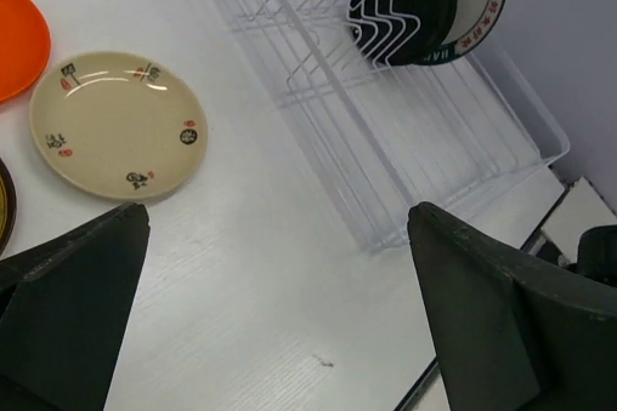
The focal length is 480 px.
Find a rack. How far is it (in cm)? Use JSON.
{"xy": [451, 135], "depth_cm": 66.7}
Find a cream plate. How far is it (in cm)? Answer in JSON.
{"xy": [118, 126], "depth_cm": 42.7}
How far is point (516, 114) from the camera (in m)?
0.802
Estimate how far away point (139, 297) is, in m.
0.370
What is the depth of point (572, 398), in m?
0.065
